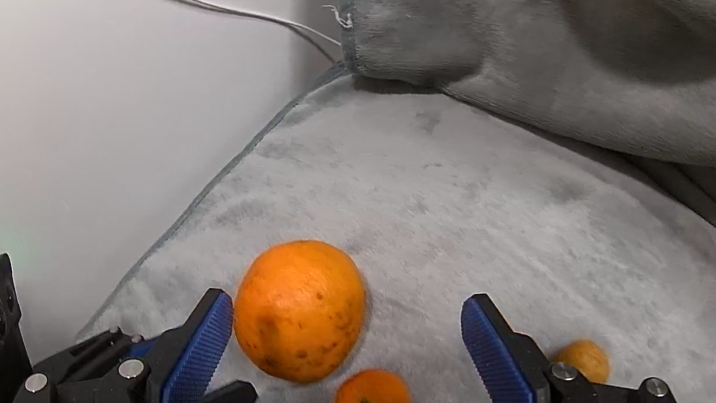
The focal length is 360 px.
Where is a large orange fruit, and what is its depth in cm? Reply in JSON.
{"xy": [299, 303], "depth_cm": 14.8}
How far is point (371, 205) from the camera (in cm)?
23.4
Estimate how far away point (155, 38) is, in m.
0.215
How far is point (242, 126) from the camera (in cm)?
30.7
